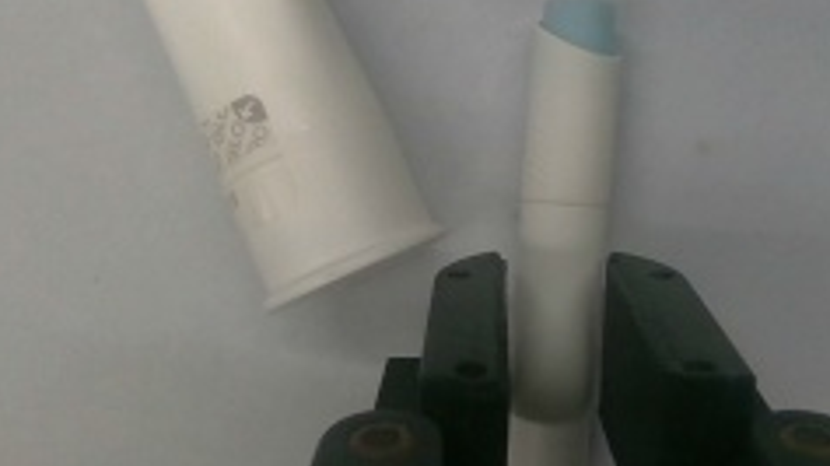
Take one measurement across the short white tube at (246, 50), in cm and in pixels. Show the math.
Actual size ≈ 2.1 cm
Edges: (180, 78), (332, 14)
Apparent size = sqrt((332 - 180)^2 + (78 - 14)^2) = 165 px
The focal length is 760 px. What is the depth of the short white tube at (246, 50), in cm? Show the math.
Distance = focal length * actual size / apparent size = 760 * 2.1 / 165 = 9.7 cm
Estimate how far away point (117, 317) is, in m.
0.121
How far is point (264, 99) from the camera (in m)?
0.092
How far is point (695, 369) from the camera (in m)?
0.067
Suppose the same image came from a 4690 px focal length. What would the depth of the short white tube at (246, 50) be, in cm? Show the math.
Distance = focal length * actual size / apparent size = 4690 * 2.1 / 165 = 59.7 cm
